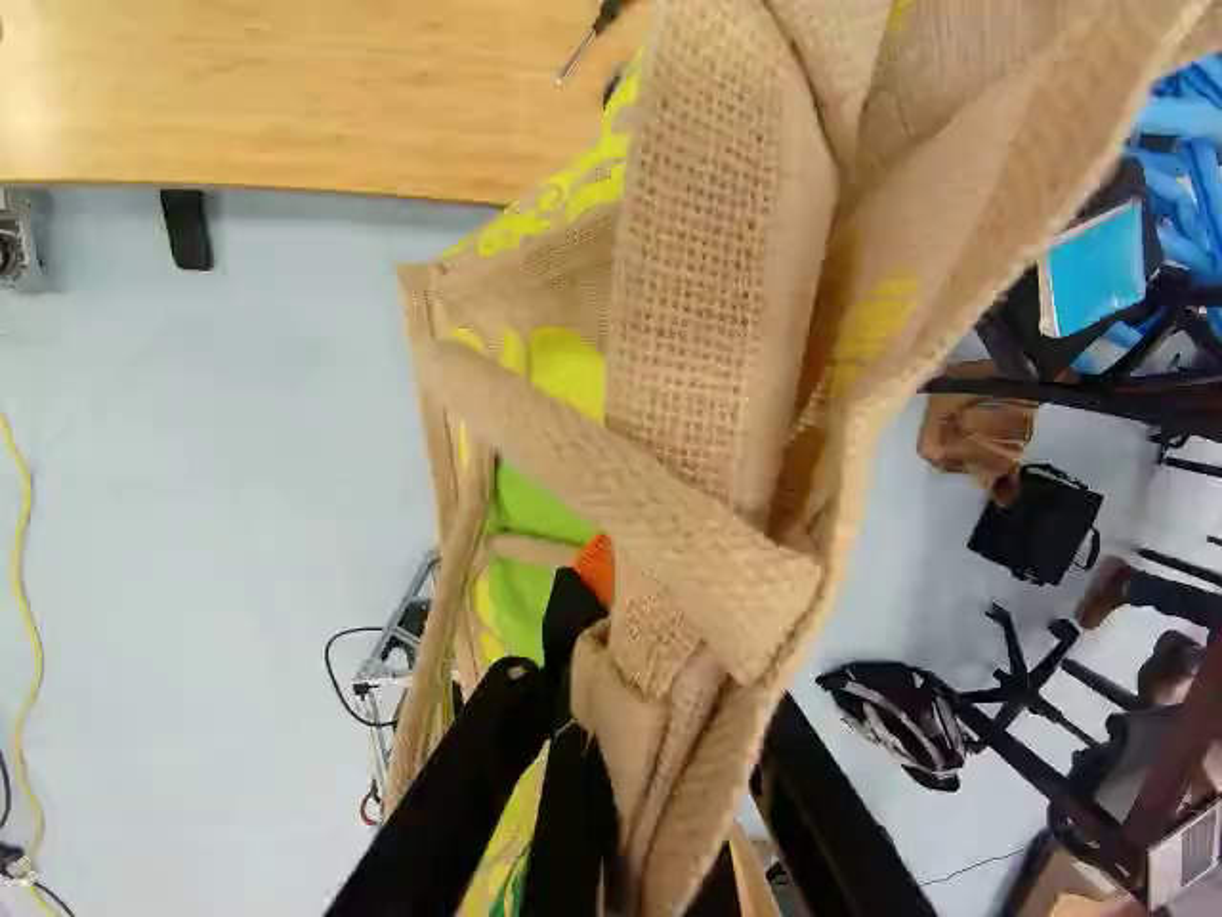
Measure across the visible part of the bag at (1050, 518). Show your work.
Actual span ≈ 33.9 cm
Edges: (1014, 576), (1074, 480)
Span in the image = √((1074 − 1014)² + (576 − 480)²) = 113 px
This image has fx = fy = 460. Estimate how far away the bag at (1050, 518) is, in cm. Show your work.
Distance from the camera = focal length × actual span / span in the image = 460 × 33.9 / 113 = 138.0 cm
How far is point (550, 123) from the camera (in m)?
0.450
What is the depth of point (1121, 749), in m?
1.169
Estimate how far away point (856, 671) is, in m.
1.577
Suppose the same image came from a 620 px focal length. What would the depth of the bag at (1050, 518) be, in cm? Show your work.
Distance from the camera = focal length × actual span / span in the image = 620 × 33.9 / 113 = 186.0 cm
